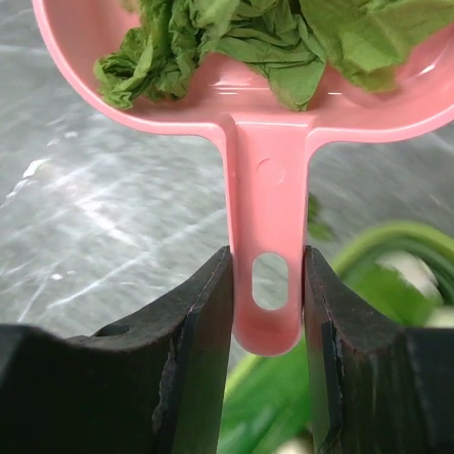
[request] open gripper how much for the pink dustpan handle at [266, 156], in centimetres?
[reply] around 2.5 centimeters
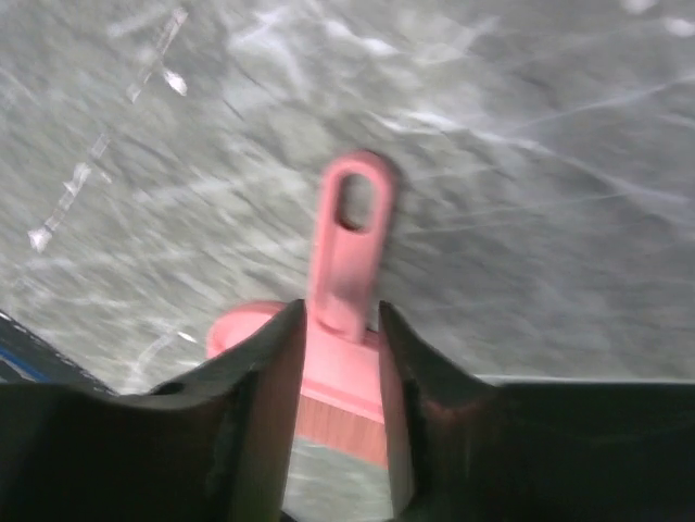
[request] open gripper how much for the thin pink handle at [345, 260], in centimetres?
[reply] around 2.3 centimeters
